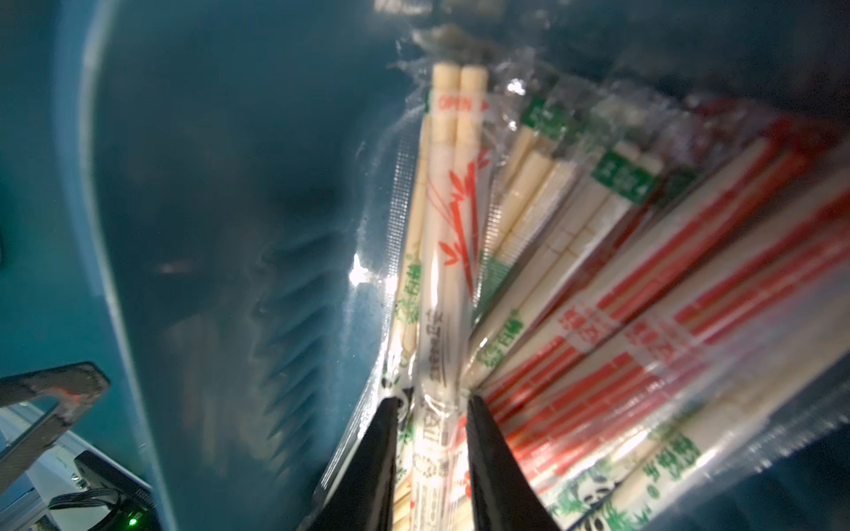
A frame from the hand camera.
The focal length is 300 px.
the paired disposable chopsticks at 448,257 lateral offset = Right: 0.6 centimeters.
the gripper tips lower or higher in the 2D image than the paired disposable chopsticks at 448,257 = Lower.
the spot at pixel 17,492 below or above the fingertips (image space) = Below.
